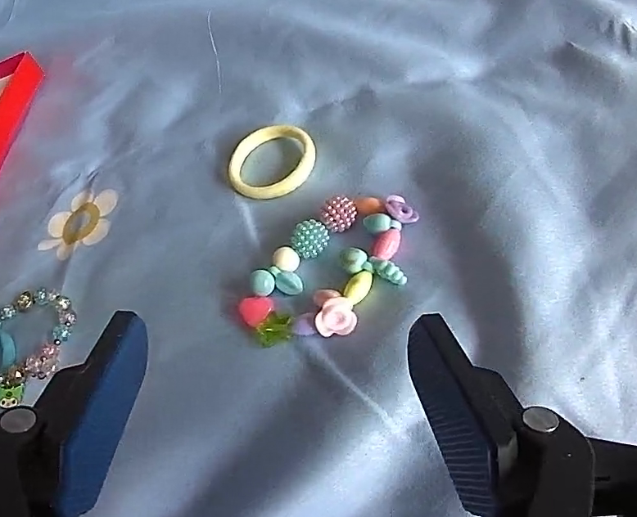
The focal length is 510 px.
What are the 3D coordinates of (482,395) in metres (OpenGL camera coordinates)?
(0.030, -0.026, -0.088)

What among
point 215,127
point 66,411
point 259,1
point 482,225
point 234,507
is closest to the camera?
point 66,411

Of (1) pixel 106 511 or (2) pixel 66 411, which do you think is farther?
(1) pixel 106 511

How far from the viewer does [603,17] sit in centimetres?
18.8

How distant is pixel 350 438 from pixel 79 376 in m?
0.080

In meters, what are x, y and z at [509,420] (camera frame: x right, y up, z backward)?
(0.034, -0.029, -0.081)

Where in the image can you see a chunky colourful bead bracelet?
(329,270)

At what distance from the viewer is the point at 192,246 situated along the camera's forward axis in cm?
20.5

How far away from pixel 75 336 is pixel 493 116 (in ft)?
0.647

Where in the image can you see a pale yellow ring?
(272, 161)

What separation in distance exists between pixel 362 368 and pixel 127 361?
7.5 cm

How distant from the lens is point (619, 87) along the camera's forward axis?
0.176 m

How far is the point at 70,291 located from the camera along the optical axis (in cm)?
21.4

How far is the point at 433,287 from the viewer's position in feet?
0.533

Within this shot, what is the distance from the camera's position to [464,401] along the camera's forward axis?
3.46 inches

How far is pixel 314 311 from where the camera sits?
17.1cm

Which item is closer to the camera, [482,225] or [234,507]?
[234,507]

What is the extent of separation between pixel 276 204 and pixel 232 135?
5.6 cm

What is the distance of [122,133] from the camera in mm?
270

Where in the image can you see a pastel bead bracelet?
(16, 348)
